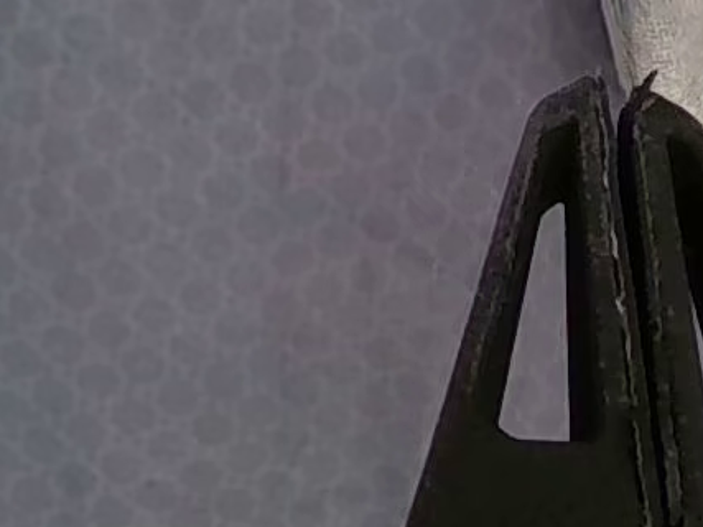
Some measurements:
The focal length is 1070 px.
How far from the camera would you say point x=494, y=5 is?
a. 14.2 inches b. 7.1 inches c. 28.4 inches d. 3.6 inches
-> b
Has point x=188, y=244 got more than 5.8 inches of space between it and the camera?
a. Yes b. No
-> a
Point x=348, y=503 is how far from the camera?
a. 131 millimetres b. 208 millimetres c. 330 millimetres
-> b
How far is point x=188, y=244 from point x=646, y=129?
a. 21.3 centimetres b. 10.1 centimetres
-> b
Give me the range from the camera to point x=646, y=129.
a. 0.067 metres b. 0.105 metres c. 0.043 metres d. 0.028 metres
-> b
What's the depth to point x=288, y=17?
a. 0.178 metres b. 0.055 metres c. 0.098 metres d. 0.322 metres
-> a
